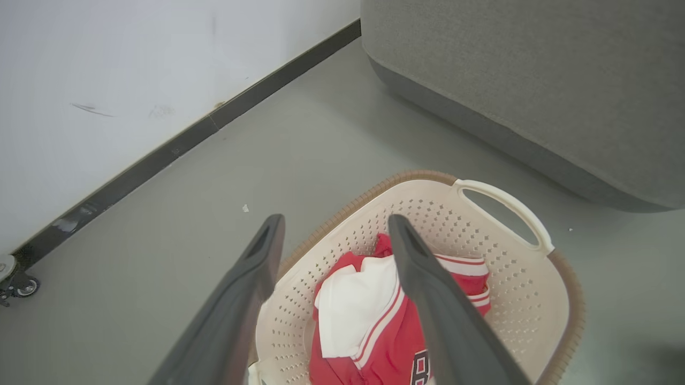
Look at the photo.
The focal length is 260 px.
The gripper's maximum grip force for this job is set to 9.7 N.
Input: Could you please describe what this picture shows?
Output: A gripper with two dark fingers is above a pale perforated basket holding red and white fabric, on a grey floor between a white wall and a grey upholstered piece of furniture.
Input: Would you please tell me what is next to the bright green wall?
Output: The wall is actually white rather than green, with a dark baseboard along its bottom edge.
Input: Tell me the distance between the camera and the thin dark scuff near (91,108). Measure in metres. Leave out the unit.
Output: 0.426
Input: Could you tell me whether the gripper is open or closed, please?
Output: The gripper is open.
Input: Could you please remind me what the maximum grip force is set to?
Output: 9.7 N
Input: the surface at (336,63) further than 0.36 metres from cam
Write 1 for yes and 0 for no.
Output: 1
